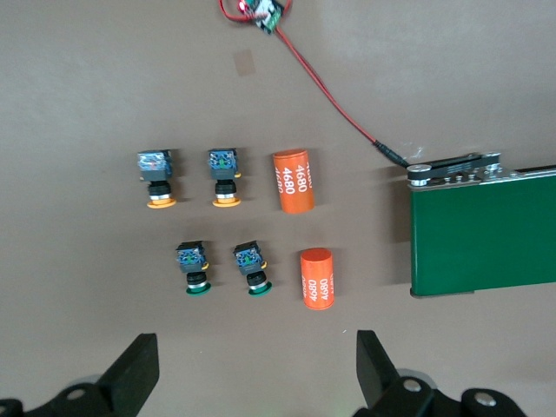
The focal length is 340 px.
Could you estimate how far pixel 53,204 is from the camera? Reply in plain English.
It's 501 millimetres away.
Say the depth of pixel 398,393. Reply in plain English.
Looks like 101 millimetres.
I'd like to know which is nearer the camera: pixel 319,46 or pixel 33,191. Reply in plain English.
Pixel 319,46.
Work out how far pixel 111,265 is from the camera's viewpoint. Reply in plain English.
533 millimetres or so.
